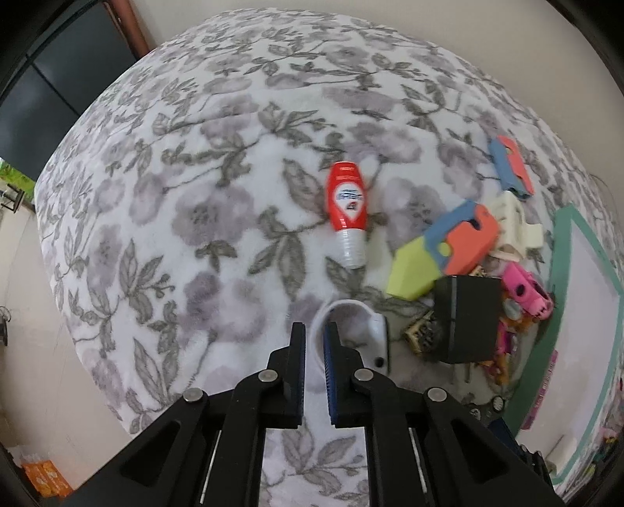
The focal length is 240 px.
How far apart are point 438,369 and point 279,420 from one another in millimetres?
129

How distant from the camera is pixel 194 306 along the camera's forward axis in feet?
0.525

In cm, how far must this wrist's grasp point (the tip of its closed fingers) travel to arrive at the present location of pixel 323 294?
3.4

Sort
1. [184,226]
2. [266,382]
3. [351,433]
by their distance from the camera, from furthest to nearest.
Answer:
1. [184,226]
2. [351,433]
3. [266,382]

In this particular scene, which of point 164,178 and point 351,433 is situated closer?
point 351,433

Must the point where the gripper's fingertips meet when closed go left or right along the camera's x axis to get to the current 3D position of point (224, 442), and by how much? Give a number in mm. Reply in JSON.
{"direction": "left", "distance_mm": 23}

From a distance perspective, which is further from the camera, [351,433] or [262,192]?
[262,192]

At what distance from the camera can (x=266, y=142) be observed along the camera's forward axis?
18.8 cm

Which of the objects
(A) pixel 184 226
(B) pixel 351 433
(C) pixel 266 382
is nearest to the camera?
(C) pixel 266 382

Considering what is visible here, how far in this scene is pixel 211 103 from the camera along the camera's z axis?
208 millimetres

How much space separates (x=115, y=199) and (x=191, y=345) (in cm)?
18.5

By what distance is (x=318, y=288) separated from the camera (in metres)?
0.160

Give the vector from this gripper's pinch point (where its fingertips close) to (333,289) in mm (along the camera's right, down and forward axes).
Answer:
(15, -20, 29)

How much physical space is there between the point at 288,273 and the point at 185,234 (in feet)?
0.299

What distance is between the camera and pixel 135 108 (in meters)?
0.229

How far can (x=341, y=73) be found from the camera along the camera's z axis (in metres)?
0.211

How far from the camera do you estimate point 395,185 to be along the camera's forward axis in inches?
6.88

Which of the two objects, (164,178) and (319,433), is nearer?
(319,433)

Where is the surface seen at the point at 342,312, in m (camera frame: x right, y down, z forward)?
(0.021, 0.029, 0.154)

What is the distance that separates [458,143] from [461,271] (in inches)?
5.51

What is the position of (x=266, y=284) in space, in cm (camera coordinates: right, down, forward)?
(-3.0, 1.1, 16.1)

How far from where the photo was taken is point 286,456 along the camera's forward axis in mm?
134

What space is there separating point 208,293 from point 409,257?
143 millimetres

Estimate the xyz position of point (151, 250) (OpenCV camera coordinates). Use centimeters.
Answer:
(-13.7, -1.5, 17.2)

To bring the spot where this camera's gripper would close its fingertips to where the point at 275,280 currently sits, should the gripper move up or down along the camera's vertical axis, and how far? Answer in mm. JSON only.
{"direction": "up", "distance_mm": 26}

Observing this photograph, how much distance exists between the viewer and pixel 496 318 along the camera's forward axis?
10.8cm

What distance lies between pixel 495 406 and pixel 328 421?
140 mm
